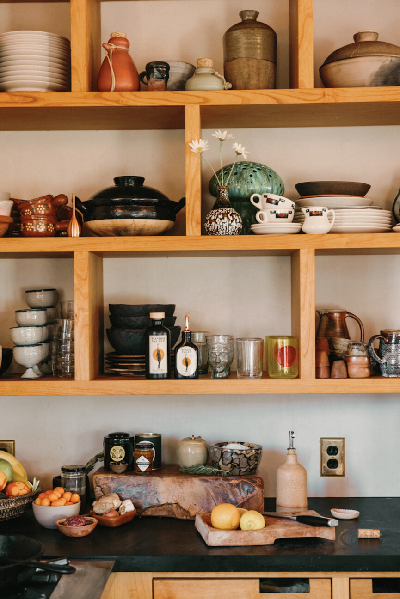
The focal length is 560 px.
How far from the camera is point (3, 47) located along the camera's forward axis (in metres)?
1.70

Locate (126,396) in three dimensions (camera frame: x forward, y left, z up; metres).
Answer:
(1.91, 0.25, -0.33)

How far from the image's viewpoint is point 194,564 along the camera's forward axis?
4.62 ft

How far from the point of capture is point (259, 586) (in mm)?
1423

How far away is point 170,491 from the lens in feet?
5.48

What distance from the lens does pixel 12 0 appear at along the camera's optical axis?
193 centimetres

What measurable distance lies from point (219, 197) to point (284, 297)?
430 mm

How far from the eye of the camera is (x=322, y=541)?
1496mm

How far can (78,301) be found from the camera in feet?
5.46

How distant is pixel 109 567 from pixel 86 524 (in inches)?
8.2

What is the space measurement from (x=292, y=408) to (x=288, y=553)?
57 centimetres

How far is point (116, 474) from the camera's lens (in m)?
1.71

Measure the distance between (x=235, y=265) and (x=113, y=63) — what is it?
0.75m

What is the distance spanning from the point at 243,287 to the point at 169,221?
37cm

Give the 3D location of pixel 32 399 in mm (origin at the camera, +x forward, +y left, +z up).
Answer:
(1924, 574, -342)

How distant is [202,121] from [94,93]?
14.6 inches

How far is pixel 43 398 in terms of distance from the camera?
192cm

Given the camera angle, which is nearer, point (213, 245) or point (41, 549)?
point (41, 549)

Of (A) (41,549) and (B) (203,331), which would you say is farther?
(B) (203,331)

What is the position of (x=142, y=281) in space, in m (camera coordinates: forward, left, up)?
(1.93, 0.20, 0.06)

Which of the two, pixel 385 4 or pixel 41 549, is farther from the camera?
pixel 385 4
